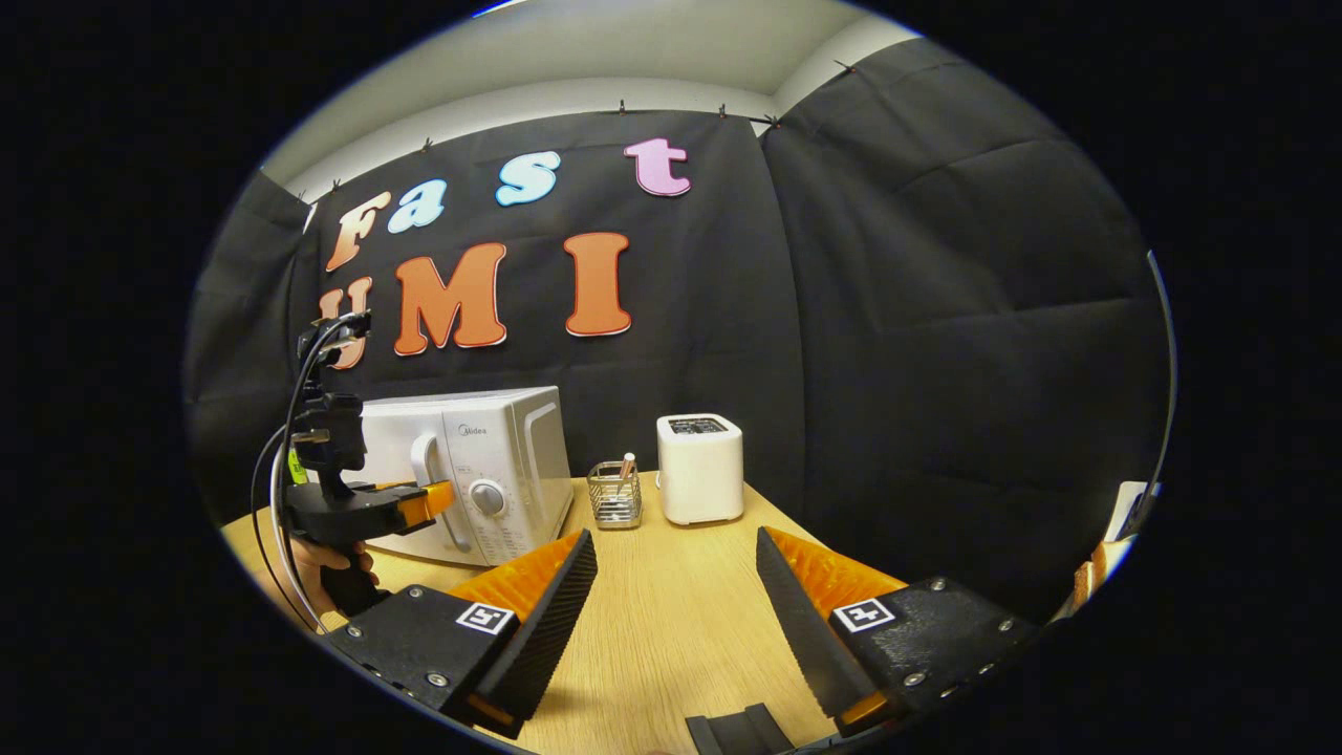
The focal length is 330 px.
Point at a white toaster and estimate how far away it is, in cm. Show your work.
Pixel: (699, 467)
Edges: (659, 470), (743, 468)
Apparent span = sqrt((743 - 659)^2 + (470 - 468)^2) = 84 px
Physical span ≈ 11.7 cm
Distance = focal length * physical span / apparent span = 330 * 11.7 / 84 = 46.0 cm
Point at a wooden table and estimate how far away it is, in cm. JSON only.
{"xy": [671, 629], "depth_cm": 23.6}
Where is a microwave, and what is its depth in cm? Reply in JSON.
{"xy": [503, 461], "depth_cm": 30.8}
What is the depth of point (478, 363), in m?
0.710
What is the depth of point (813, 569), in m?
0.102
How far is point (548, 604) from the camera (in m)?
0.082
